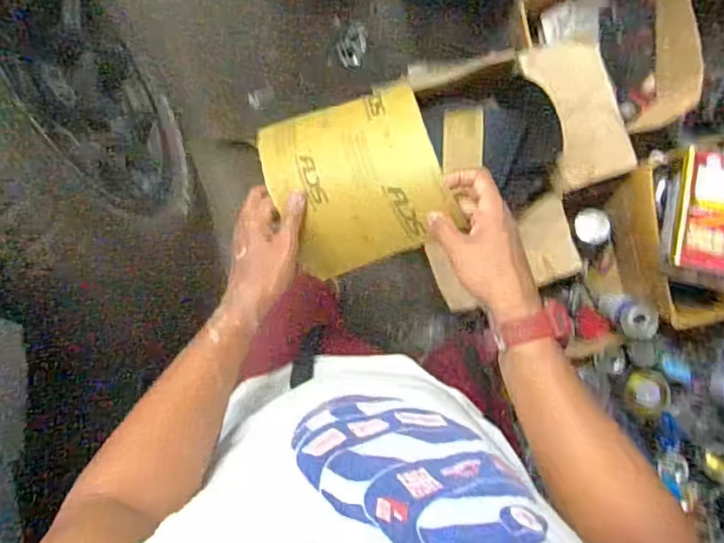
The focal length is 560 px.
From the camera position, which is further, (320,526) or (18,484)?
(18,484)

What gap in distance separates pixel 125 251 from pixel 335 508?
0.746 metres

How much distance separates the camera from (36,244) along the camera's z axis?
0.789 m

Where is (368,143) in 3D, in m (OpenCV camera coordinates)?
(0.007, -0.139, 0.595)

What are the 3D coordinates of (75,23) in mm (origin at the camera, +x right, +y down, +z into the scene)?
(-567, -491, 1084)

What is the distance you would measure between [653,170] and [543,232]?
261 mm

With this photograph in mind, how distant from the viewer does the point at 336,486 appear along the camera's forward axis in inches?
13.65

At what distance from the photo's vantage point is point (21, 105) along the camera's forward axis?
78.6cm

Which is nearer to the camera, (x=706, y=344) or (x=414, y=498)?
(x=414, y=498)

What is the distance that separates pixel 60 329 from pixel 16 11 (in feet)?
1.647

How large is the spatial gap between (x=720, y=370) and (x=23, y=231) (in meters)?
1.516

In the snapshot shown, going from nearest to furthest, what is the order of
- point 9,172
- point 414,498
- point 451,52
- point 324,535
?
point 324,535 < point 414,498 < point 9,172 < point 451,52

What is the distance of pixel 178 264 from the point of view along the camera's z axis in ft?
3.423

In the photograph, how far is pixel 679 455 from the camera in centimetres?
140.3

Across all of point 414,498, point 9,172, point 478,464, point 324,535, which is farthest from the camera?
point 9,172

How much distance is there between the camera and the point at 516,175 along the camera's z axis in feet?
4.398

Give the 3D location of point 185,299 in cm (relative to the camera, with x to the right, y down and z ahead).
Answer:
(-32.2, 4.9, 102.8)

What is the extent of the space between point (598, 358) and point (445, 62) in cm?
81.6

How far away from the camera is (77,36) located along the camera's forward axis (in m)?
1.090

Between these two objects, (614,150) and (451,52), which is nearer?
(614,150)

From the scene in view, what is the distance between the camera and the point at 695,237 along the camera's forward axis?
1091 mm

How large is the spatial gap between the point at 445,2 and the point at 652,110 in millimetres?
580

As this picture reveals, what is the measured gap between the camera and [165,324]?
96.9 cm
